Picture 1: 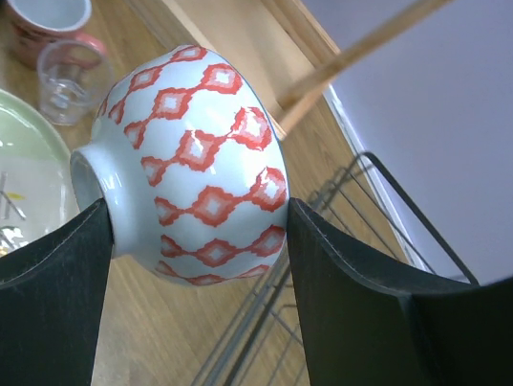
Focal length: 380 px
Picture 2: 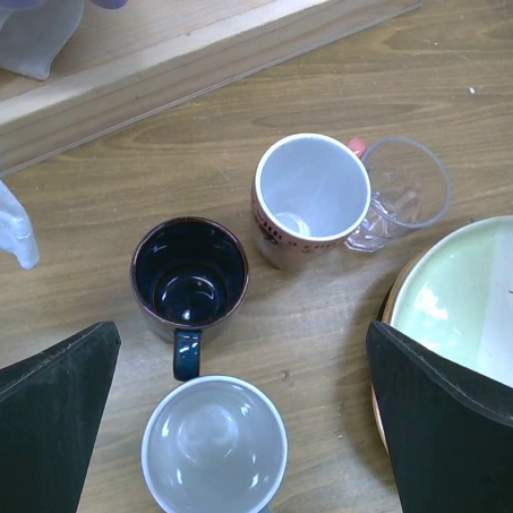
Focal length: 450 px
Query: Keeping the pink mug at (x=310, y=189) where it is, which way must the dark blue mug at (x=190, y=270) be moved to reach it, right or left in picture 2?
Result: right
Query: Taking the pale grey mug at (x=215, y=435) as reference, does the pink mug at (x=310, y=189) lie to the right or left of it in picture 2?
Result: right
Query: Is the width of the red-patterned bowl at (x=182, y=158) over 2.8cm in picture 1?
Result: Yes
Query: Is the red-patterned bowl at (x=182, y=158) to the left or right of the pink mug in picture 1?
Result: right
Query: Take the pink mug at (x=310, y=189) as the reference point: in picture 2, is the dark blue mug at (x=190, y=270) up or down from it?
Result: down
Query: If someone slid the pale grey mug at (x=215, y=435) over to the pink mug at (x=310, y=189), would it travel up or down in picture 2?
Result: up
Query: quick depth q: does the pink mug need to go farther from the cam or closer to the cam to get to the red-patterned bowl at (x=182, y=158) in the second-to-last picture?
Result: closer
